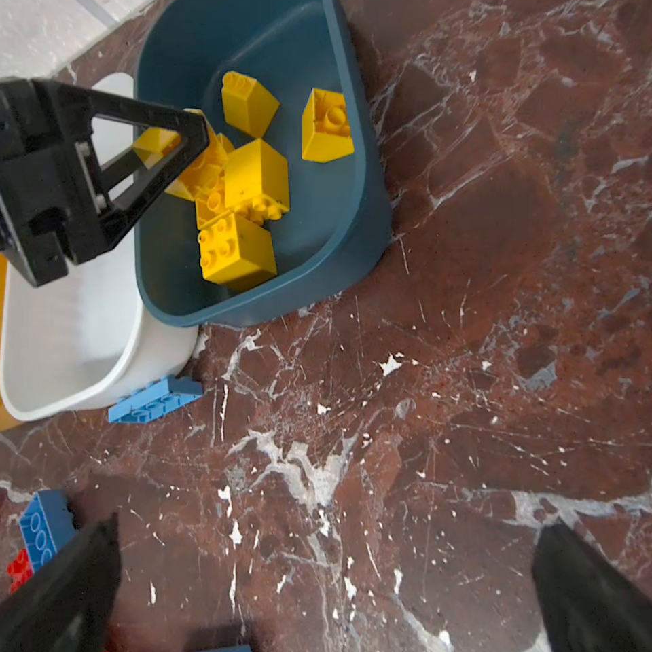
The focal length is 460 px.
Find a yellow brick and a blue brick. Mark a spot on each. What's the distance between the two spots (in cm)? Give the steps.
Yellow brick: pixel (248, 101), depth ≈ 32.7 cm
Blue brick: pixel (171, 392), depth ≈ 30.6 cm
Gap across the image ≈ 19.6 cm
Depth gap = 32.7 - 30.6 = 2.1 cm
Straight-line distance = √(gap across the image² + depth gap²) = √(19.6² + 2.1²) = 19.7 cm
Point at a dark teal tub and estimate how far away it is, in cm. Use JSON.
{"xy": [257, 19], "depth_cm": 36.0}
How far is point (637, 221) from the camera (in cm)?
20.9
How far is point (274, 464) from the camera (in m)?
0.283
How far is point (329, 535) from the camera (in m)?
0.254
